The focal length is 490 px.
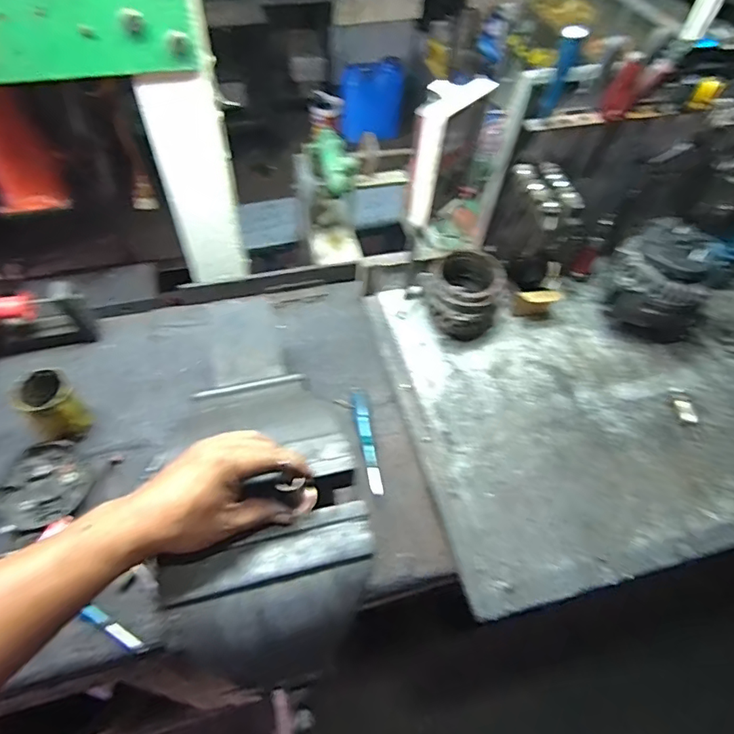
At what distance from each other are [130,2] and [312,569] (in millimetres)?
768

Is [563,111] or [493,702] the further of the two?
[493,702]

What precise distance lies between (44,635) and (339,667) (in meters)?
1.159

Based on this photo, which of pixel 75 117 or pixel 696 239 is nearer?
pixel 696 239

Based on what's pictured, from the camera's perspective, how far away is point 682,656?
5.964 ft

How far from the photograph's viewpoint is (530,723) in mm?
1976

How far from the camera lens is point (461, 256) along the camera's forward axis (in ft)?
2.869

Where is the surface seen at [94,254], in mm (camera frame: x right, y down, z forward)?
(-847, -352, 1499)

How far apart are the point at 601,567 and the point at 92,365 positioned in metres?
0.892

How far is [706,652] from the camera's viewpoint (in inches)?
69.53

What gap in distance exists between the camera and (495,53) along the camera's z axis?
4.773ft

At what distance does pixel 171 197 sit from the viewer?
3.012 ft

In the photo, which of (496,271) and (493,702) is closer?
(496,271)

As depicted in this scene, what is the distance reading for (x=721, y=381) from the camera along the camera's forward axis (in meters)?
0.886

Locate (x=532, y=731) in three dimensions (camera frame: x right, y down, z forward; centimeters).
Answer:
(62.0, 135.5, 196.1)

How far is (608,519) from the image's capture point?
75.2cm

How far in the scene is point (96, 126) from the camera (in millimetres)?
1098

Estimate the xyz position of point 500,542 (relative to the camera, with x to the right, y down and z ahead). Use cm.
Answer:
(19.0, 24.7, 72.7)

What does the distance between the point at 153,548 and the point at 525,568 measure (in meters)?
0.510

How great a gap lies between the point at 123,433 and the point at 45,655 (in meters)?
0.308

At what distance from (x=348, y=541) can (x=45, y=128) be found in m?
1.055

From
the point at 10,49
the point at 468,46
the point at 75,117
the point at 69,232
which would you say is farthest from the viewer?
the point at 468,46

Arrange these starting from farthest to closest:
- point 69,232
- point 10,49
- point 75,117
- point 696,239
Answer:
point 69,232 → point 75,117 → point 696,239 → point 10,49
